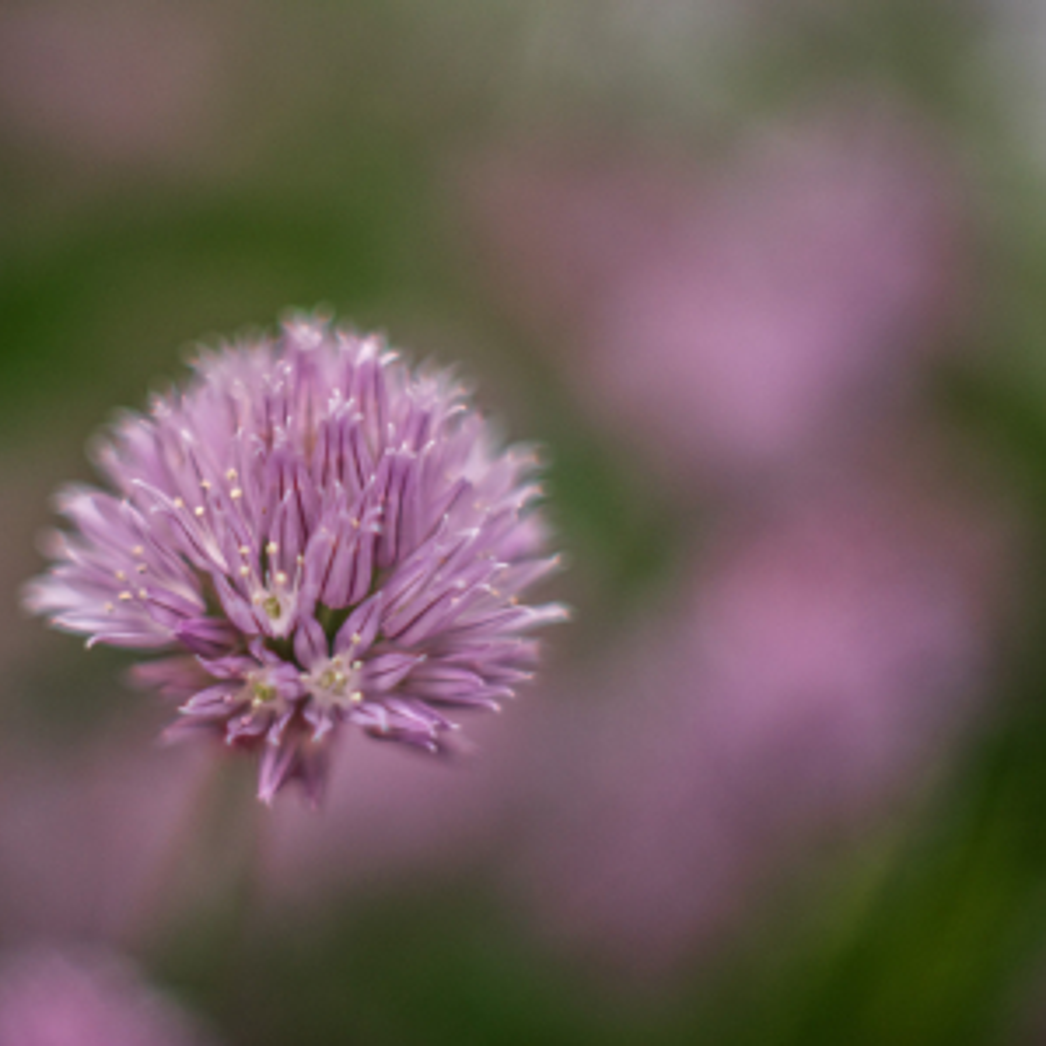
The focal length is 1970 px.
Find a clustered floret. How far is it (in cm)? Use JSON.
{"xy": [309, 554], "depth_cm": 11.1}
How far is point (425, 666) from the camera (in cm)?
11.4
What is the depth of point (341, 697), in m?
0.111
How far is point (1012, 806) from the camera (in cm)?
15.7
